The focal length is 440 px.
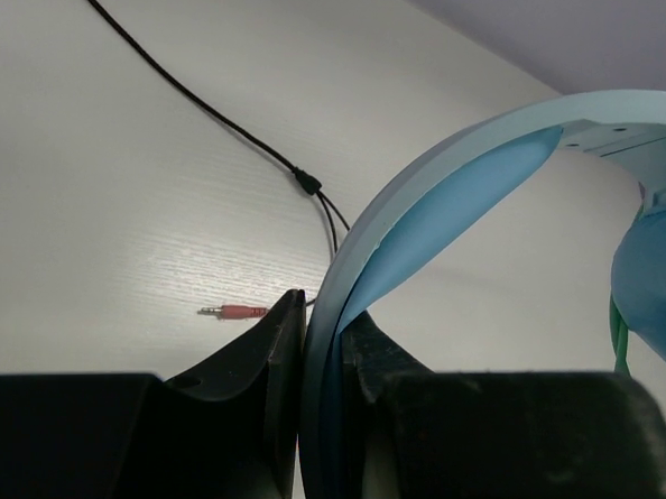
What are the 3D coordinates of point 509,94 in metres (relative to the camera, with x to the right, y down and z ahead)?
(0.238, -0.208, 0.585)

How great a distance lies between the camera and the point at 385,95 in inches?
17.98

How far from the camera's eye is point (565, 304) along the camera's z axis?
526mm

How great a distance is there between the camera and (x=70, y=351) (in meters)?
0.258

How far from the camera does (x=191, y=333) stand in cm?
29.6

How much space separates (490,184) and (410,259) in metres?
0.030

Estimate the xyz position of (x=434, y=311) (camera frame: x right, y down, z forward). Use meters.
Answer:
(0.096, 0.058, 0.414)

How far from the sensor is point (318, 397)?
113 millimetres

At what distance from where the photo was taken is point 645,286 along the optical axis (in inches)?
6.18

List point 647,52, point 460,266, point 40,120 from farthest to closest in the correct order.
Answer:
point 647,52 → point 460,266 → point 40,120

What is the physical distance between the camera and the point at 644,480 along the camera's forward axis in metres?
0.028

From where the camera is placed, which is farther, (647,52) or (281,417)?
(647,52)

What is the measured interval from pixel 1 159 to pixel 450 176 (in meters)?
0.279

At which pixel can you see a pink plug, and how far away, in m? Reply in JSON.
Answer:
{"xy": [240, 311], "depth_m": 0.312}

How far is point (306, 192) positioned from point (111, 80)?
0.543ft

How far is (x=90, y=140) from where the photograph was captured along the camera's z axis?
295 mm

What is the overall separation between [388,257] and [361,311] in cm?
1.6

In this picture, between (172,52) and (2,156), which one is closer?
(2,156)
